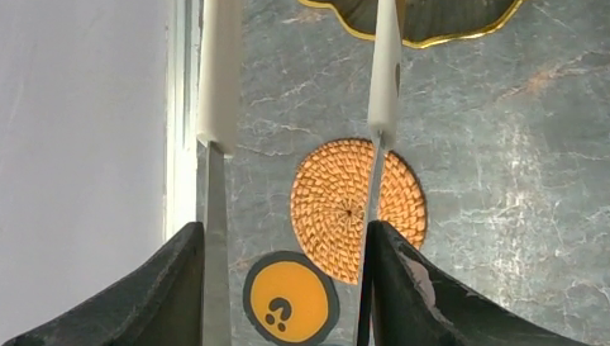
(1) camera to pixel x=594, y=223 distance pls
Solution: Approximately 32.2 cm.
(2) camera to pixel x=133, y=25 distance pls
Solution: Approximately 49.7 cm.
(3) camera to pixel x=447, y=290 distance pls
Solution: Approximately 9.6 cm.
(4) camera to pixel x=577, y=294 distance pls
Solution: Approximately 33.2 cm.
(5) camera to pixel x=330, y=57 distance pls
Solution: Approximately 39.4 cm.
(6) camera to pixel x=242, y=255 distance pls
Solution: Approximately 46.2 cm.
